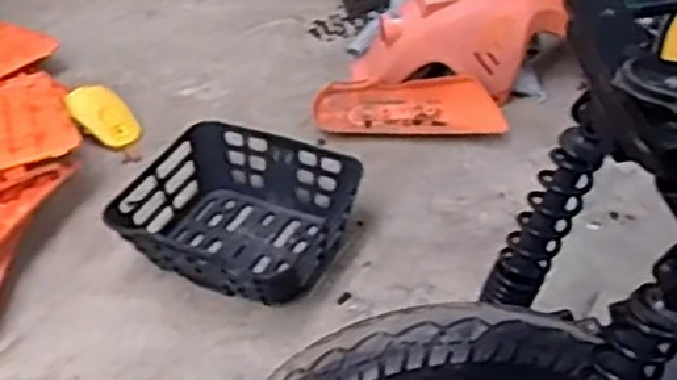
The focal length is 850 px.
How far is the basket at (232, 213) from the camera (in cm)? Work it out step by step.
Edge pixels: (130, 181), (340, 247)
True span ≈ 33.8 cm
Span in the image = √((340 − 130)² + (247 − 181)²) = 220 px
Depth = focal length × true span ÷ span in the image = 850 × 33.8 ÷ 220 = 130.6 cm
